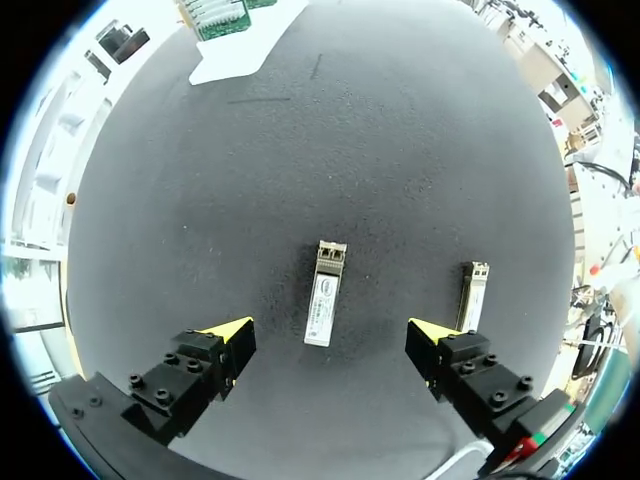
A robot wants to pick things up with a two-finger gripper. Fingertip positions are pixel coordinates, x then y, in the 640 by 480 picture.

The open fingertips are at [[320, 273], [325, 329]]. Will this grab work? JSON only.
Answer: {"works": false, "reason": "too_narrow"}

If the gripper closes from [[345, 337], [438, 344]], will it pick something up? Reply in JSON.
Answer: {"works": false, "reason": "misses"}

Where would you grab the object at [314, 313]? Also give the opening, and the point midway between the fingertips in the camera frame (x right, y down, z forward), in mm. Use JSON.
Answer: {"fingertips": [[292, 289], [357, 300]], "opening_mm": 36, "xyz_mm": [-3, 28, 113]}

